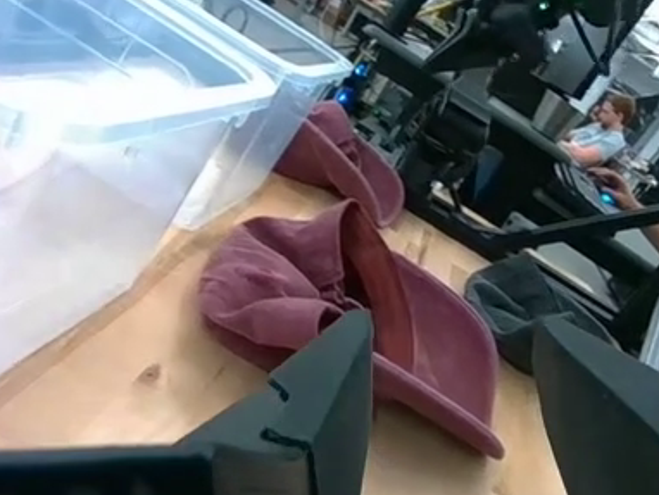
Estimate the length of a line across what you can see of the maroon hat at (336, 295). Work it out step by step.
True size ~ 22.0 cm
Edge pixels: (217, 249), (495, 357)
Size in the image = sqrt((495 - 217)**2 + (357 - 249)**2) = 298 px
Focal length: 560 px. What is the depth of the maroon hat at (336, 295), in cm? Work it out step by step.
Depth = focal length * true size / size in the image = 560 * 22.0 / 298 = 41.3 cm
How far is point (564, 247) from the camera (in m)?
0.929
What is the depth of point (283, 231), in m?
0.419
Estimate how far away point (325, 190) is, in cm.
61.7
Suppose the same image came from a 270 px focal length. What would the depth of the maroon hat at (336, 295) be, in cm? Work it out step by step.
Depth = focal length * true size / size in the image = 270 * 22.0 / 298 = 19.9 cm
